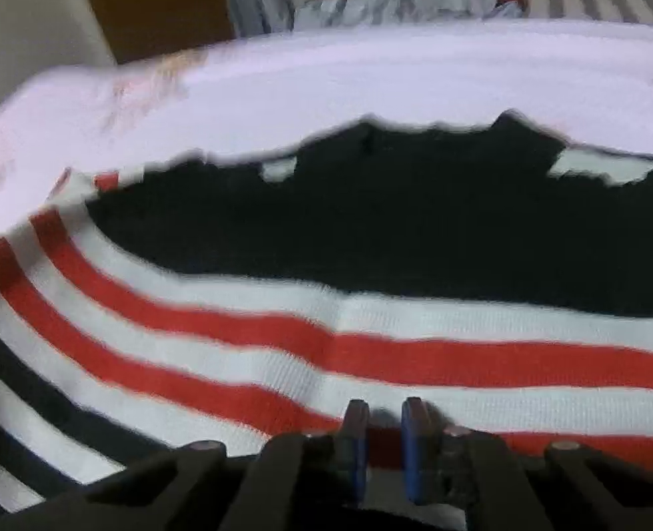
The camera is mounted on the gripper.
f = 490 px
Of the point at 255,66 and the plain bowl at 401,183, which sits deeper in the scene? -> Not in view
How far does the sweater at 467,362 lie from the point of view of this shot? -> 0.168 metres
